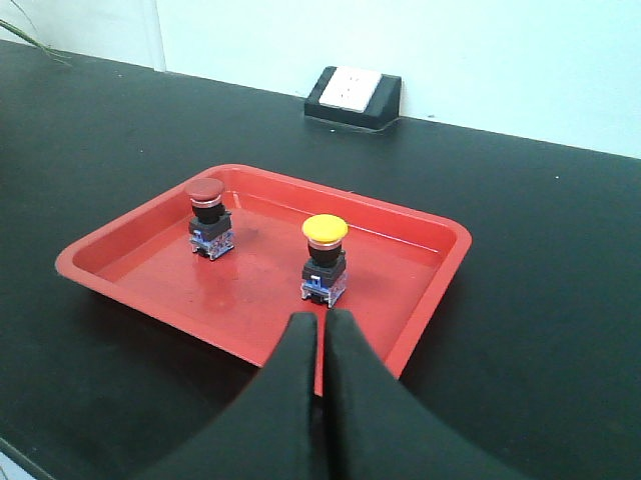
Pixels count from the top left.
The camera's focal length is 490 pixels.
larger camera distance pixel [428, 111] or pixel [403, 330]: Pixel [428, 111]
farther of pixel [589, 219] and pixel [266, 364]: Pixel [589, 219]
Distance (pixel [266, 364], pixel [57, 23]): 142 centimeters
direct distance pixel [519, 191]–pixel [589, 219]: 9 centimeters
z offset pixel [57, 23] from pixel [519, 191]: 60 centimeters
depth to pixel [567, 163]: 72 centimeters
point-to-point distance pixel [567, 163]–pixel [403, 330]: 45 centimeters
